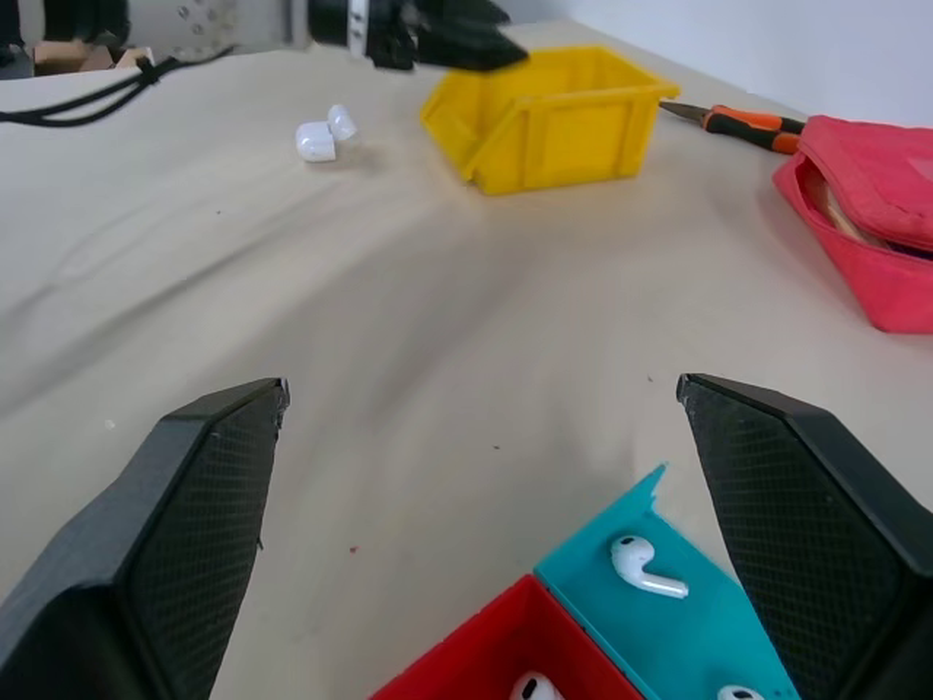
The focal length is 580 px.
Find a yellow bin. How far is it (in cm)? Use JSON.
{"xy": [545, 134], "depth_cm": 45.1}
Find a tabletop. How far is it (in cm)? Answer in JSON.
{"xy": [365, 336], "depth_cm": 33.5}
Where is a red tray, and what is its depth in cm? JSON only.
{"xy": [481, 656], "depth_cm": 19.6}
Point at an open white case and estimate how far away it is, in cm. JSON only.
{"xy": [324, 134], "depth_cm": 49.3}
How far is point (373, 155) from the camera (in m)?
0.519
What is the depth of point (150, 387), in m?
0.305
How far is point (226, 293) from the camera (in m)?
0.364
